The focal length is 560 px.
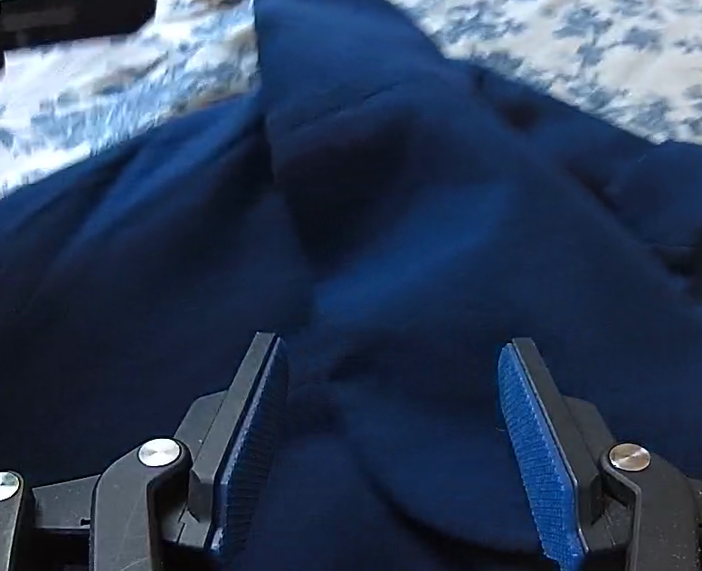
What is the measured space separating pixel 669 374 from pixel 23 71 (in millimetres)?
324

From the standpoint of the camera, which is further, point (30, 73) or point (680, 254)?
point (30, 73)

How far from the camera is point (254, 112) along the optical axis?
19.2 cm

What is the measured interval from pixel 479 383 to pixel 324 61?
109 mm

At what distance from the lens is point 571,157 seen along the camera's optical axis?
0.223 meters

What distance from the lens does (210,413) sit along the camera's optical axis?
0.291ft

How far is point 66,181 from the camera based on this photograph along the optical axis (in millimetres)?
170

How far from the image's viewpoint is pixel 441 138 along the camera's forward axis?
154 mm

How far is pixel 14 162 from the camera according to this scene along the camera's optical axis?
0.705ft

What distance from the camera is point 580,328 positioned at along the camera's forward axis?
13.7 cm

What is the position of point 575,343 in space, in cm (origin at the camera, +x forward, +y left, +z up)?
(13.6, -5.8, -1.6)

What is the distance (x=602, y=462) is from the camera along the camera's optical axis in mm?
74

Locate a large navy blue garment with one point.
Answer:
(426,257)

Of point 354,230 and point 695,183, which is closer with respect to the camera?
point 354,230

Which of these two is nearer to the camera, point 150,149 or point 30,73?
point 150,149

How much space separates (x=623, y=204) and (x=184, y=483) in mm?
208

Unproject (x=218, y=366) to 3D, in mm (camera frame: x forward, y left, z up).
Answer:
(159, 39, -24)

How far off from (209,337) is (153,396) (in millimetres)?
25
